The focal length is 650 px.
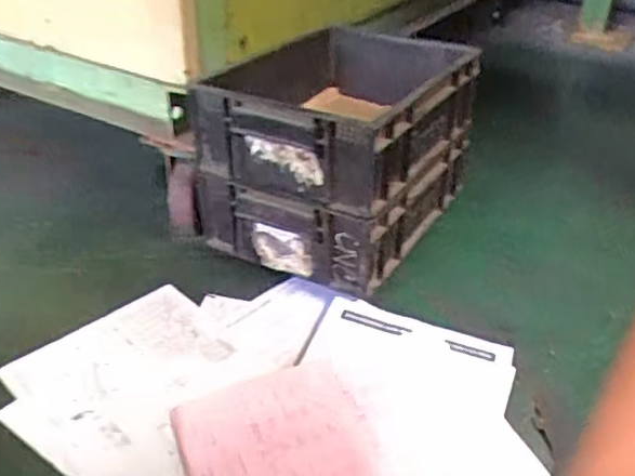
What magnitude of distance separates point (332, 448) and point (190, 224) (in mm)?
371

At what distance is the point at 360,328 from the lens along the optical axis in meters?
0.740

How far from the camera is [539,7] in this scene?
2047mm

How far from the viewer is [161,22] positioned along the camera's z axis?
0.720 meters

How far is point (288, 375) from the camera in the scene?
26.53 inches

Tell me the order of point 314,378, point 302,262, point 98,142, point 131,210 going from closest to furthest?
1. point 314,378
2. point 302,262
3. point 98,142
4. point 131,210

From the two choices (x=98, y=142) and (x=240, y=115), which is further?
(x=98, y=142)

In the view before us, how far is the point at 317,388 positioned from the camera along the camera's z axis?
2.162 feet

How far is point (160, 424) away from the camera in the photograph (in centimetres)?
63.4

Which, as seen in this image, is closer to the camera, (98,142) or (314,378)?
(314,378)

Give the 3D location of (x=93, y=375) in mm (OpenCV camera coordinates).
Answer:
(-234, 144, 692)

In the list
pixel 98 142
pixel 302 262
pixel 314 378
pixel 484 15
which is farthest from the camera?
pixel 484 15

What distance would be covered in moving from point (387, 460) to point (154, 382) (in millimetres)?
255

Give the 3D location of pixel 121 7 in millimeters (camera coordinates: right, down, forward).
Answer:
(-225, -266, 762)

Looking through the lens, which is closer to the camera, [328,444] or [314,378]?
[328,444]

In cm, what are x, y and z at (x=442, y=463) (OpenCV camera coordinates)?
(11.6, 20.9, 59.5)

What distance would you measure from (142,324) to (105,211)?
33.8 cm

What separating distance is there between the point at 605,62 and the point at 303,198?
1.609 metres

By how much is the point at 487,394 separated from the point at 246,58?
51.0 cm

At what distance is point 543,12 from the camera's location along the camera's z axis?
202.2 cm

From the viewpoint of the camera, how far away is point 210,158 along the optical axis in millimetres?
767

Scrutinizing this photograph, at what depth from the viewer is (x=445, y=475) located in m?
0.586

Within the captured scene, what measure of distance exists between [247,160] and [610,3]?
176.6 centimetres
